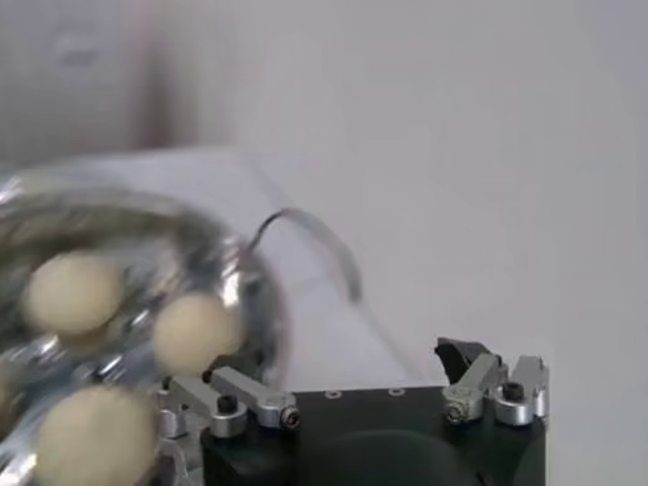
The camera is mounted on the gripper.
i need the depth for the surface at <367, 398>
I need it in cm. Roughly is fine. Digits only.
16

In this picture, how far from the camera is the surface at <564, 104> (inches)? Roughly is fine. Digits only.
14

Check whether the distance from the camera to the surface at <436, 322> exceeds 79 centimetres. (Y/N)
N.

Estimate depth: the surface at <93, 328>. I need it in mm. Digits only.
387

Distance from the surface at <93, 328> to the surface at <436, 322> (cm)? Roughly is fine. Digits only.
38

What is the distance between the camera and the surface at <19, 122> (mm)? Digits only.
942

